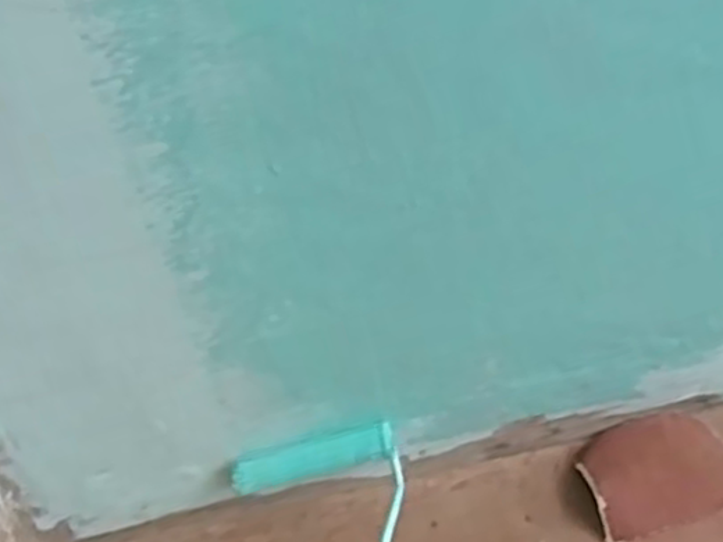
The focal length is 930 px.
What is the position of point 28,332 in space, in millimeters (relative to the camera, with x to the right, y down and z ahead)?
(-195, 37, 574)

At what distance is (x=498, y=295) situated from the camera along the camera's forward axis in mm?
597

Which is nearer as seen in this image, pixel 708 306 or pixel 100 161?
pixel 100 161

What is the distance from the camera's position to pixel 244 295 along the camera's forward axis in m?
0.569

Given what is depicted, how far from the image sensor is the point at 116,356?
1.953 ft

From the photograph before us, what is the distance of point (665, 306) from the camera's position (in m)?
0.619

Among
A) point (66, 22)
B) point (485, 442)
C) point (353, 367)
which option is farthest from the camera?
point (485, 442)

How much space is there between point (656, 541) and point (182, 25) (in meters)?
0.464

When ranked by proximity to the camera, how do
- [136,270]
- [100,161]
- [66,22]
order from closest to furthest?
[66,22], [100,161], [136,270]

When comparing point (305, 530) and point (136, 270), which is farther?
point (305, 530)

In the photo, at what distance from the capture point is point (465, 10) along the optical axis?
46.8 centimetres

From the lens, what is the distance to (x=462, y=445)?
694 mm

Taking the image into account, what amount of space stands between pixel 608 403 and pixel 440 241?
0.217 meters

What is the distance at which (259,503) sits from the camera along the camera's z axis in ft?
2.351

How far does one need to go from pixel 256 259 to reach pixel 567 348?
0.752ft

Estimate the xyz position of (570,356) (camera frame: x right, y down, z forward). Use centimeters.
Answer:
(14.7, 6.0, 64.3)

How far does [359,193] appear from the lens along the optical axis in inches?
21.16

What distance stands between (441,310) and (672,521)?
0.231 metres

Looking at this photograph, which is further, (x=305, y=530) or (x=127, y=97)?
(x=305, y=530)

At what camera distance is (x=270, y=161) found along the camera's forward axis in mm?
514

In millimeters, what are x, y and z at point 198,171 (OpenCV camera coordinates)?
(-87, -53, 512)

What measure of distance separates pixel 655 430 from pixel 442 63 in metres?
0.351

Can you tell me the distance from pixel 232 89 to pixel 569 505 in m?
0.393
